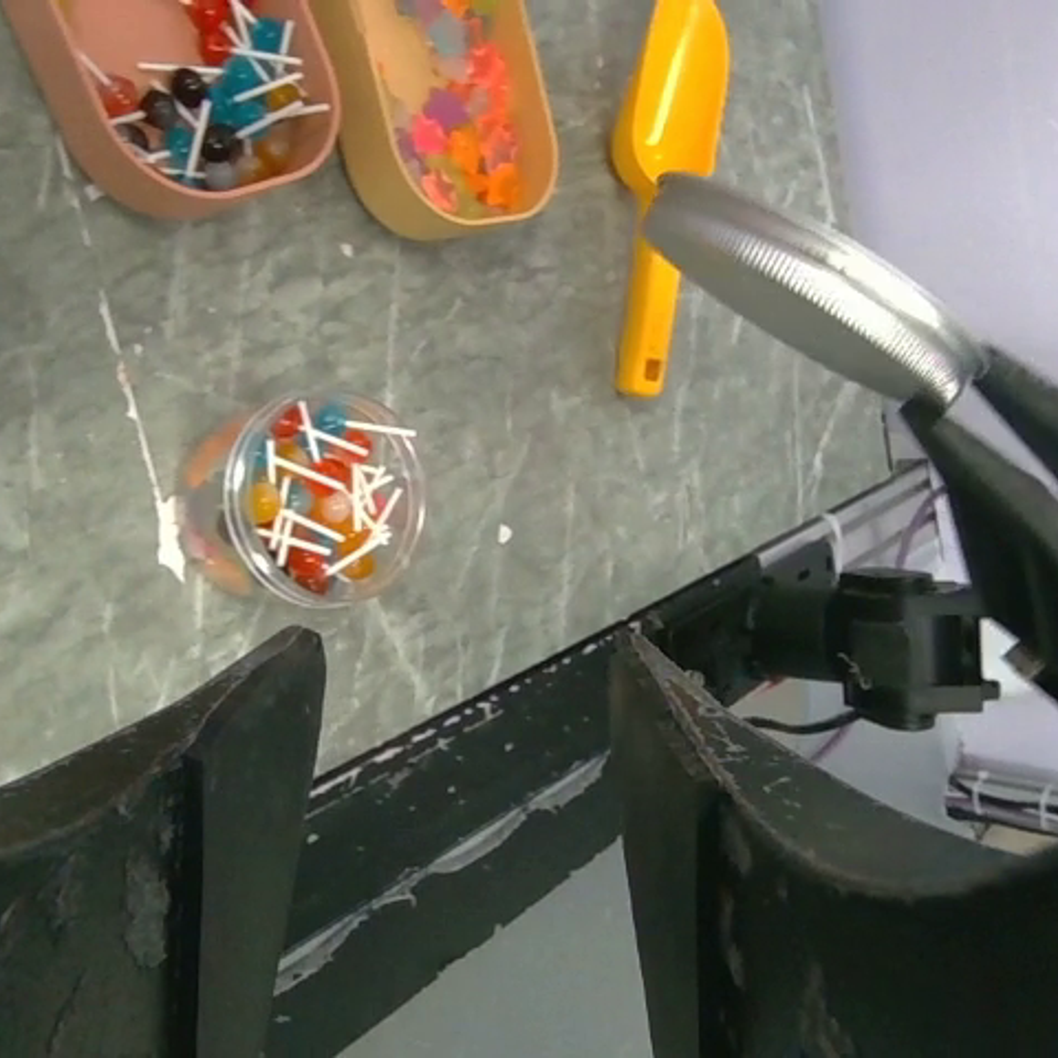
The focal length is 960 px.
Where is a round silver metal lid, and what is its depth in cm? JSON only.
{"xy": [787, 270], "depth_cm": 18.2}
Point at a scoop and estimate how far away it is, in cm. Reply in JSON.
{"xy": [664, 142], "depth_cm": 53.0}
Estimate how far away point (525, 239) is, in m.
0.51
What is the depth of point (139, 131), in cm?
35.7
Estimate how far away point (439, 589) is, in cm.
46.6
